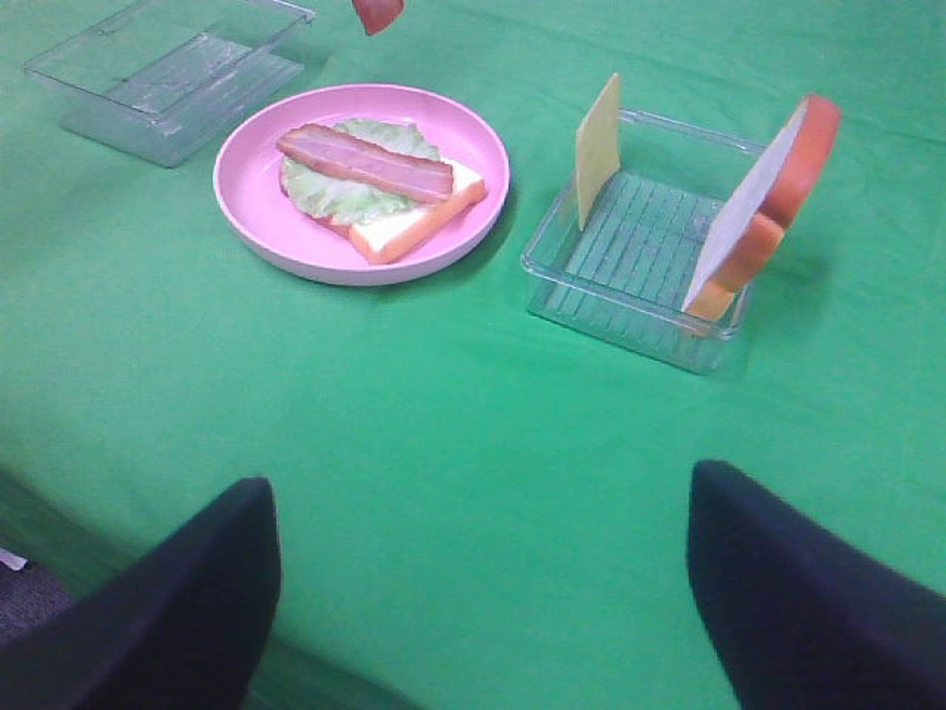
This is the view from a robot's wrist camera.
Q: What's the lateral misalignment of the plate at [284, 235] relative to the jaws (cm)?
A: 12.1 cm to the left.
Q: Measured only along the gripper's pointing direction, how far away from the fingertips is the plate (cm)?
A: ~39.5 cm.
